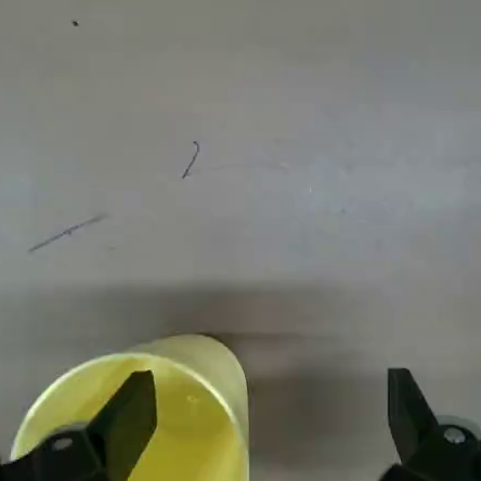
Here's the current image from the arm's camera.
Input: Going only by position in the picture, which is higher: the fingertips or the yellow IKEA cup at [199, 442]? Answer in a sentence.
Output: In the picture, the fingertips appear higher than the yellow IKEA cup at [199, 442].
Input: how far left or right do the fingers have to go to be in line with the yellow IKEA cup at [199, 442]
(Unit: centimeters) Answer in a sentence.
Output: Compared with the fingertips, the yellow IKEA cup at [199, 442] sits off to the side by 3.8 cm to the left.
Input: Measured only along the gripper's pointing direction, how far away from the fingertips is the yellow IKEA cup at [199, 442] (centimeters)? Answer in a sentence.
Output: Measured along the approach axis, the fingertips are short of the yellow IKEA cup at [199, 442] by 3.5 cm.
